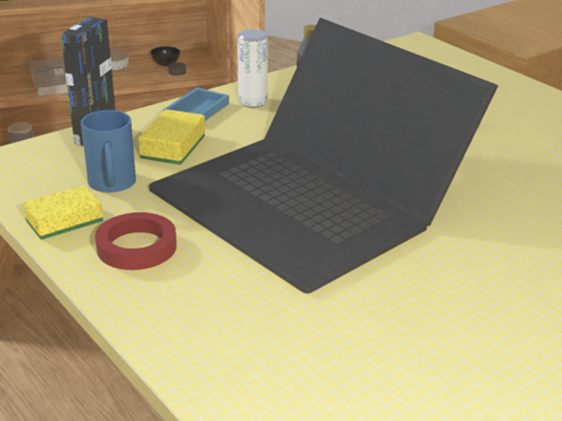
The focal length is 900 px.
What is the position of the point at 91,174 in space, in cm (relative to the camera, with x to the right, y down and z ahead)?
(-28.7, -5.6, 137.7)

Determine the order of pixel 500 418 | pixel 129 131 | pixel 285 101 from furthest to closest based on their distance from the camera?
pixel 285 101 → pixel 129 131 → pixel 500 418

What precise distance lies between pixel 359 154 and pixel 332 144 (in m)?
0.057

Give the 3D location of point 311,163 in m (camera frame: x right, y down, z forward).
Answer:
(0.049, -0.075, 1.446)

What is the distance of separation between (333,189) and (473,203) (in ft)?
0.701

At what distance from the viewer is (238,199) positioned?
134.9 centimetres

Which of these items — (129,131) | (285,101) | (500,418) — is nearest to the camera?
(500,418)

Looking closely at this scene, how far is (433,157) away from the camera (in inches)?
51.56

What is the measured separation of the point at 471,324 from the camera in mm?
1118

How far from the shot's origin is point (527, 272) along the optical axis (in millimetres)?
1216

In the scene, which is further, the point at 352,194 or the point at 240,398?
the point at 352,194

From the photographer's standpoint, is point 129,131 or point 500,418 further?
point 129,131

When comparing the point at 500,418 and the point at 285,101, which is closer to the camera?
the point at 500,418

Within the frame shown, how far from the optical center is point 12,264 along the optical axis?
2.632 meters

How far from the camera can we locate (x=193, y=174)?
141.3 centimetres

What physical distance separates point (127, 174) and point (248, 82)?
1.134ft

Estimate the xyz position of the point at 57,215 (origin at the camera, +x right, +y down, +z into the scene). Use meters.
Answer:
(-0.312, 0.008, 1.267)

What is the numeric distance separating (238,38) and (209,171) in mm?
301

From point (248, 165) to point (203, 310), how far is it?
362mm

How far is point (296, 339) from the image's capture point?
109.1cm

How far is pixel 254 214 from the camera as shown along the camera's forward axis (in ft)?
4.307

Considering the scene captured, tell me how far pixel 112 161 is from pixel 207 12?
57.40 inches

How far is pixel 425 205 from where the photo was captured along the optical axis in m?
1.303
